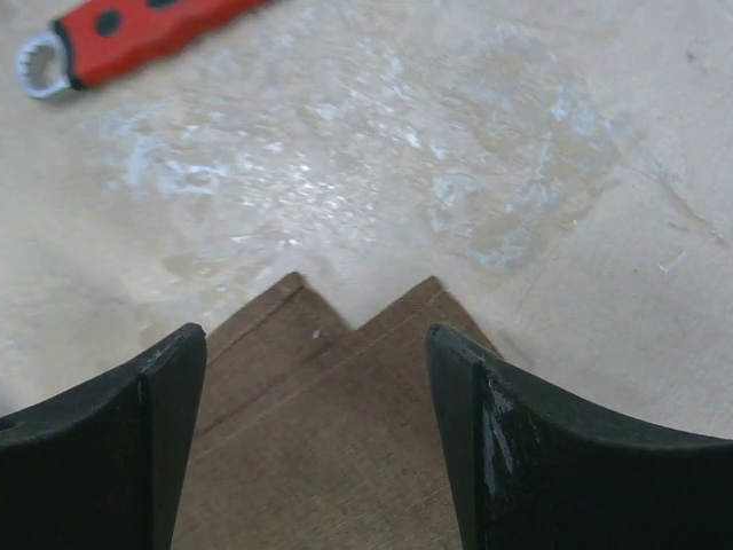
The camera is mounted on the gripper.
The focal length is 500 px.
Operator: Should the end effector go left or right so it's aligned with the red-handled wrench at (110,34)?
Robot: left
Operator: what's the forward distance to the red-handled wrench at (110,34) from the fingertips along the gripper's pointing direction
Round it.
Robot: about 14 centimetres
